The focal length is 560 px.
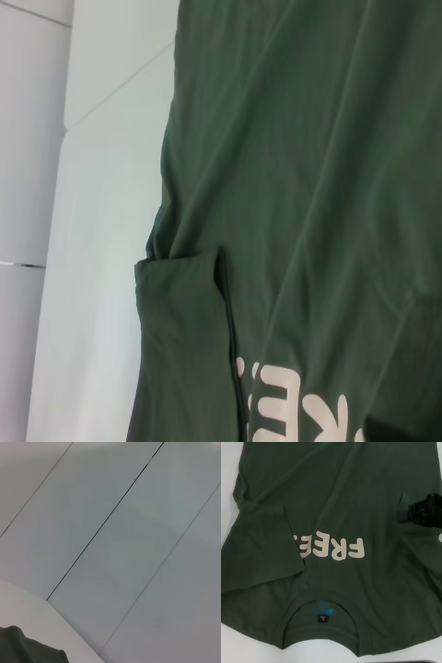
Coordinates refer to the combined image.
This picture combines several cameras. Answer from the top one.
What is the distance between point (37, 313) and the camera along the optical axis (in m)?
0.904

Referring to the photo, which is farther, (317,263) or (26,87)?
(26,87)

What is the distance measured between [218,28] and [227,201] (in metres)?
0.164

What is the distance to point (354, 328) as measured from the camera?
0.980ft

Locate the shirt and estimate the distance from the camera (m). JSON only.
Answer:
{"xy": [362, 165], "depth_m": 0.309}

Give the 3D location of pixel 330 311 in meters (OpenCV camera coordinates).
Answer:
(0.062, 0.052, 0.315)

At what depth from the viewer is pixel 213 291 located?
0.423m

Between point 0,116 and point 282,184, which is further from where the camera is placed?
point 0,116

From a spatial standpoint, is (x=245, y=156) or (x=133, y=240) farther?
(x=133, y=240)

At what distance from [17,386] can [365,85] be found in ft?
2.492

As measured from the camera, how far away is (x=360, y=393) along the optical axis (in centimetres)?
29.3

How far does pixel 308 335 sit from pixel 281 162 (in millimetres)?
121

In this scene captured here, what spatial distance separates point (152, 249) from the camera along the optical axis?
1.651 ft

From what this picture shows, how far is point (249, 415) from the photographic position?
0.359 m

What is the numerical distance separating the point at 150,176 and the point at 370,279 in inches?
12.97

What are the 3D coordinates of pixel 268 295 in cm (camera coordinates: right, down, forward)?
(3.1, 5.0, 36.6)

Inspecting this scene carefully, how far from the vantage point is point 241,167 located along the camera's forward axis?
0.422m

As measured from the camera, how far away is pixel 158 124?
0.578 m
